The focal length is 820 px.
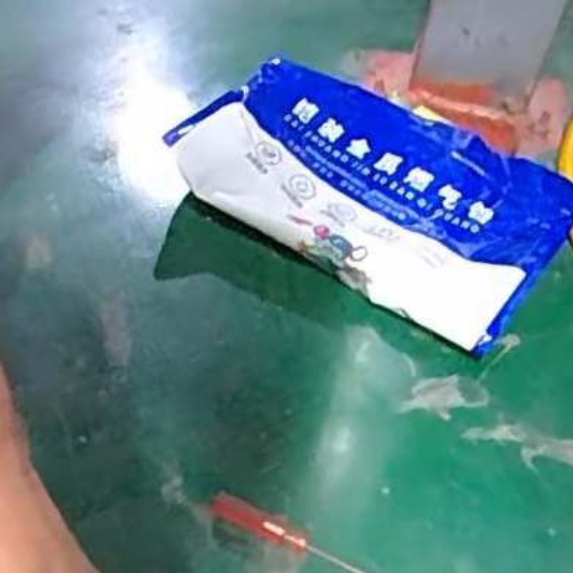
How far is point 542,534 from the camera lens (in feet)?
1.645

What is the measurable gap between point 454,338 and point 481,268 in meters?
0.060

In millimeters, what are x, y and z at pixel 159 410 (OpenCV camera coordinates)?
(-81, 80, 517)

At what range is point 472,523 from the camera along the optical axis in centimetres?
50.0

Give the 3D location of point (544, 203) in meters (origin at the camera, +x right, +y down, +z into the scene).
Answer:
(0.190, -0.061, 0.649)

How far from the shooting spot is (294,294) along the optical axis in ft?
2.058

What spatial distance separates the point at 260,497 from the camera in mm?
488

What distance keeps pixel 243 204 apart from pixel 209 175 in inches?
1.40

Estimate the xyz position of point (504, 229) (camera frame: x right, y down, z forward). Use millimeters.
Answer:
(160, -41, 642)

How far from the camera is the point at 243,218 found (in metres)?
0.624

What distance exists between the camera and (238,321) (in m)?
0.600

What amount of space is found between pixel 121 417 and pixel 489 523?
0.764 feet

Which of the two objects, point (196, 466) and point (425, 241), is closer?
point (196, 466)

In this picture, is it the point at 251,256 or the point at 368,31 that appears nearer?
the point at 251,256

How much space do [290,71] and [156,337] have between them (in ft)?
0.931

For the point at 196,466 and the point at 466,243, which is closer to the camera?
the point at 196,466

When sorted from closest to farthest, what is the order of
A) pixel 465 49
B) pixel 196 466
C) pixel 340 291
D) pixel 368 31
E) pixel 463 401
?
pixel 196 466 < pixel 463 401 < pixel 340 291 < pixel 465 49 < pixel 368 31

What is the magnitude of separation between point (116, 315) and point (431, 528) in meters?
0.255

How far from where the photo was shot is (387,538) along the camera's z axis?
48.6 cm

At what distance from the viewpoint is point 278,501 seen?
19.26 inches

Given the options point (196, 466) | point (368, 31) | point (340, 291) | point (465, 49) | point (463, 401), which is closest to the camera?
point (196, 466)

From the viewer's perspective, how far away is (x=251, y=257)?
0.651 m

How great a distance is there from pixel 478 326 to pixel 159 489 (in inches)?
9.63
